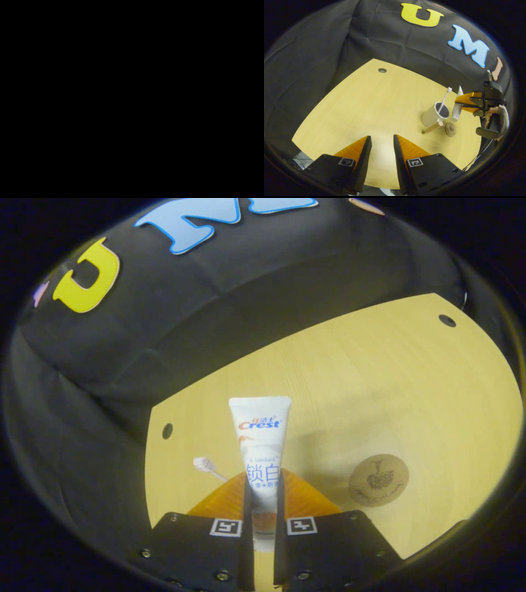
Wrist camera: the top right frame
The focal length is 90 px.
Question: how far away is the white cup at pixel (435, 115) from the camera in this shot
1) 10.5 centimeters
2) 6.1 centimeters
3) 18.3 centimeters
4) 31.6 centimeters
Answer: 4

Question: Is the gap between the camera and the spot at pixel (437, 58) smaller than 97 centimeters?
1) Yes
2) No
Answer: 1

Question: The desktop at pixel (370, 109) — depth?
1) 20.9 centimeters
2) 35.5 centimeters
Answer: 2

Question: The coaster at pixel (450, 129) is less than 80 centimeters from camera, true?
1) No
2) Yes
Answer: 2

